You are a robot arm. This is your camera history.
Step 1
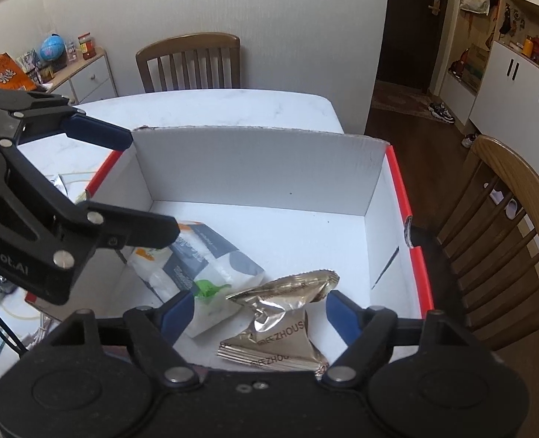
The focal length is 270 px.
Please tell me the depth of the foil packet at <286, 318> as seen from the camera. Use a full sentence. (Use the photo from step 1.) From the lens, the foil packet at <286, 318> is about 0.196 metres away.
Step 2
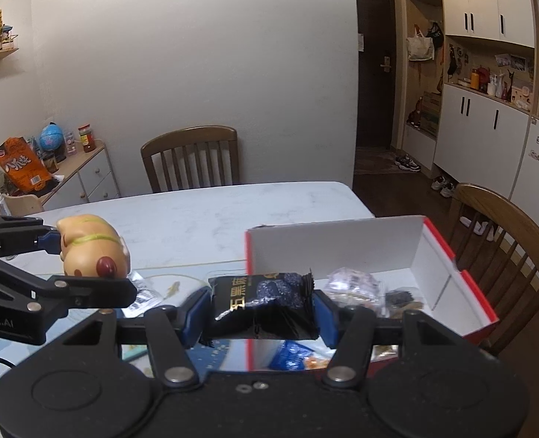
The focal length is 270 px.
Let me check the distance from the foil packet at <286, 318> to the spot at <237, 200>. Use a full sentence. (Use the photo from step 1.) The spot at <237, 200> lies at a distance from the foil packet at <286, 318> of about 0.171 metres.
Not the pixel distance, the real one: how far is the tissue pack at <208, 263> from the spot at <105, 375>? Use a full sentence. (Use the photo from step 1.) The direct distance between the tissue pack at <208, 263> and the spot at <105, 375> works out to 0.176 metres.
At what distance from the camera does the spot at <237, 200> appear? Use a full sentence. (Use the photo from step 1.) From the look of it, the spot at <237, 200> is 0.326 metres from the camera.
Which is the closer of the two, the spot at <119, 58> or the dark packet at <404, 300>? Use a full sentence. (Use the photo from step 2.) Of the spot at <119, 58> and the dark packet at <404, 300>, the camera is closer to the dark packet at <404, 300>.
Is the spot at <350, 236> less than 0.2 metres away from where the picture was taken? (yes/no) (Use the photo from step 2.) No
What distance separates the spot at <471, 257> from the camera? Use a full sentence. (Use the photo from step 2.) Seen from the camera, the spot at <471, 257> lies at a depth of 0.700 metres.
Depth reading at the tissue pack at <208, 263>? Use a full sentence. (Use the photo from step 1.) The tissue pack at <208, 263> is at a depth of 0.221 metres.
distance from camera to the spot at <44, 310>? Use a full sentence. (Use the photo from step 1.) The distance between the lens and the spot at <44, 310> is 0.146 metres.
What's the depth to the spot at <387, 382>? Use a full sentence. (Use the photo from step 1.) The range from the camera to the spot at <387, 382> is 0.049 metres.
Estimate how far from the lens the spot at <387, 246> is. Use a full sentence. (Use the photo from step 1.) Measured from the camera, the spot at <387, 246> is 0.226 metres away.
